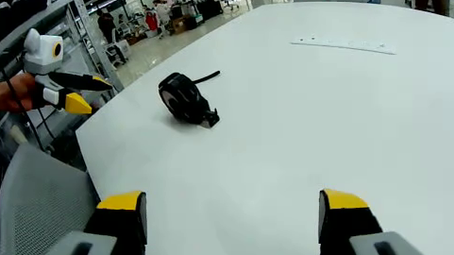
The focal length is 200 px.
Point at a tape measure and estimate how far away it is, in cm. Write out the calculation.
Pixel: (187, 97)
Opposite edges: (189, 77), (189, 123)
Size in pixels = 123 − 77 = 46 px
True size ≈ 8.2 cm
Distance = focal length × true size ÷ size in pixels = 200 × 8.2 ÷ 46 = 35.7 cm
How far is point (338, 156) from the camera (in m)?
0.220
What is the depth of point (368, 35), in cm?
46.6
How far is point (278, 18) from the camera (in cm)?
79.1
